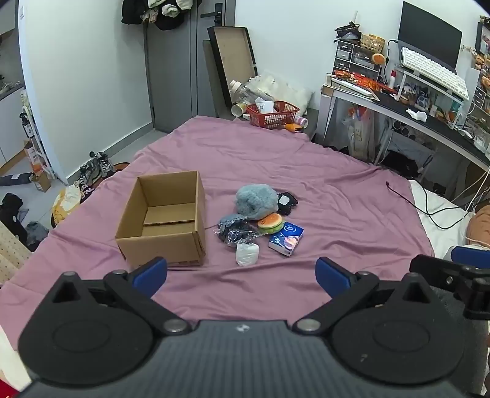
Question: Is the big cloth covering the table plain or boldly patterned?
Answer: Plain, with some creases

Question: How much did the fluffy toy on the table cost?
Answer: Can't tell from the photo

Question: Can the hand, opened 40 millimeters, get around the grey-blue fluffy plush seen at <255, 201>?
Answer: no

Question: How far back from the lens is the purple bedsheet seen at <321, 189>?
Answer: 567 millimeters

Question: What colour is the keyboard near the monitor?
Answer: White

